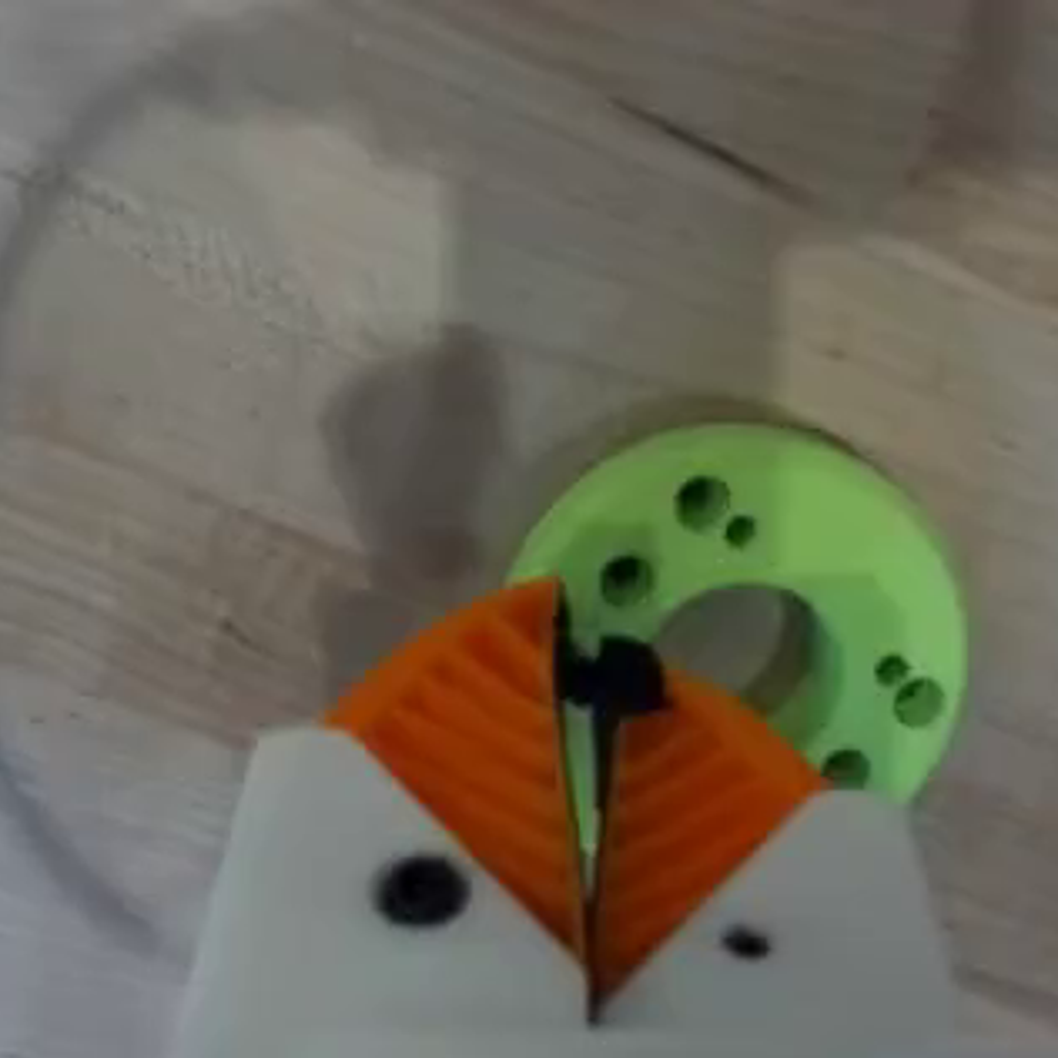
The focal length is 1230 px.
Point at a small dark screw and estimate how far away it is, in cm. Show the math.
Position in the image: (423, 888)
Endpoints: (376, 890), (467, 890)
Size in the image = 467 - 376 = 91 px
True size ≈ 1.1 cm
Depth = focal length × true size / size in the image = 1230 × 1.1 / 91 = 14.9 cm
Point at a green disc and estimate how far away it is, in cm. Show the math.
Position in the image: (734, 503)
Endpoints: (579, 480), (962, 679)
Size in the image = √((962 - 579)² + (679 - 480)²) = 432 px
True size ≈ 8.1 cm
Depth = focal length × true size / size in the image = 1230 × 8.1 / 432 = 23.1 cm
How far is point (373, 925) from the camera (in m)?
0.138
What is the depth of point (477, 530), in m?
0.229
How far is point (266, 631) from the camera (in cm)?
23.1
